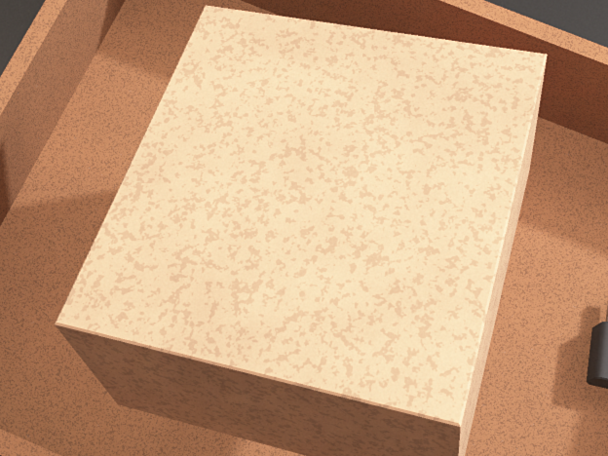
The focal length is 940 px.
the box near (314, 240) distance from viewpoint: 0.349 m
point (570, 437) distance from viewpoint: 0.492 m
point (154, 2) distance from viewpoint: 0.558 m
point (607, 147) distance from viewpoint: 0.550 m
point (138, 288) distance from viewpoint: 0.347 m
